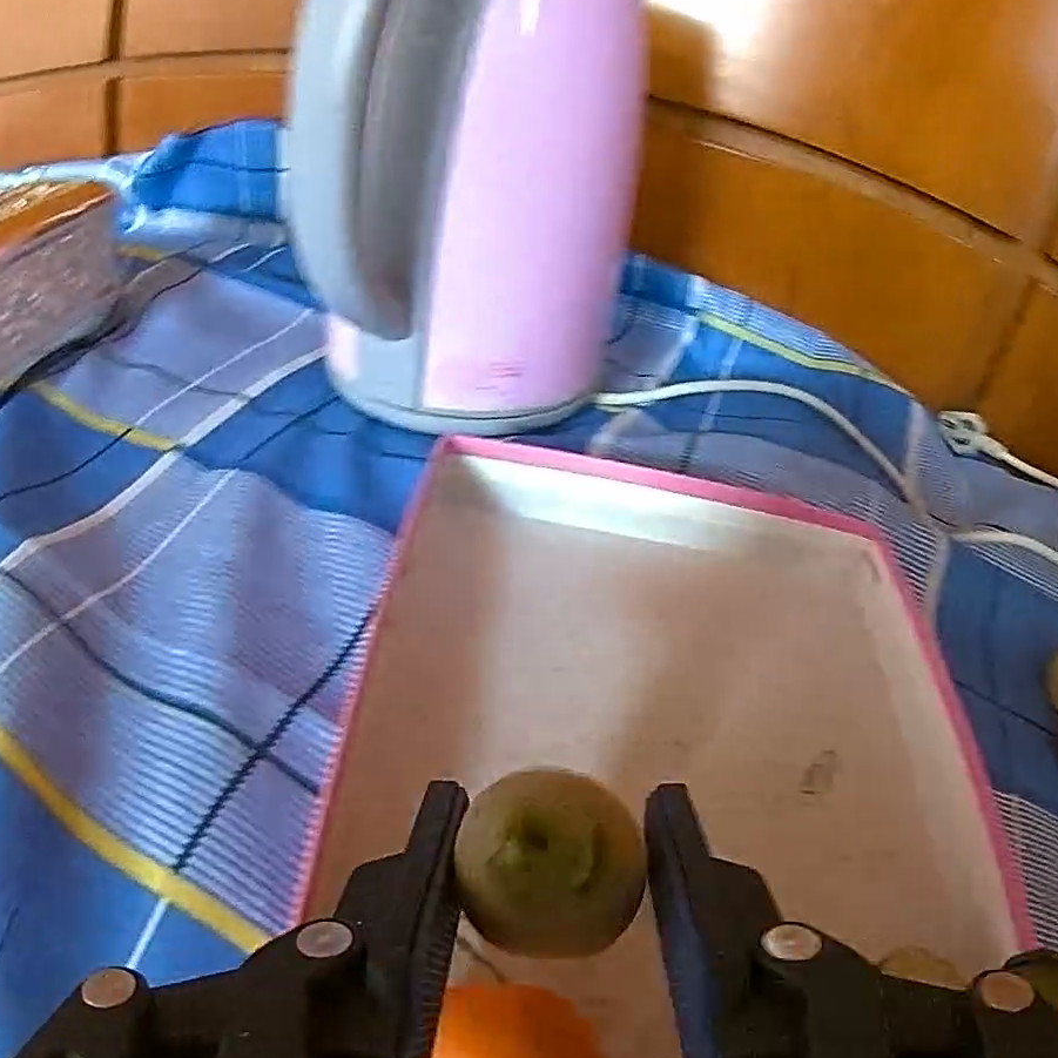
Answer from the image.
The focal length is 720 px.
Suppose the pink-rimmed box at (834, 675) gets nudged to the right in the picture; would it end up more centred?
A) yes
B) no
B) no

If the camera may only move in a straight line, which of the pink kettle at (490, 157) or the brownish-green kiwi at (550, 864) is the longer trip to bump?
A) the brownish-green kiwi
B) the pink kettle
B) the pink kettle

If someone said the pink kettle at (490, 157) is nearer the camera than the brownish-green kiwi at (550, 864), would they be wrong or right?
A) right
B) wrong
B) wrong

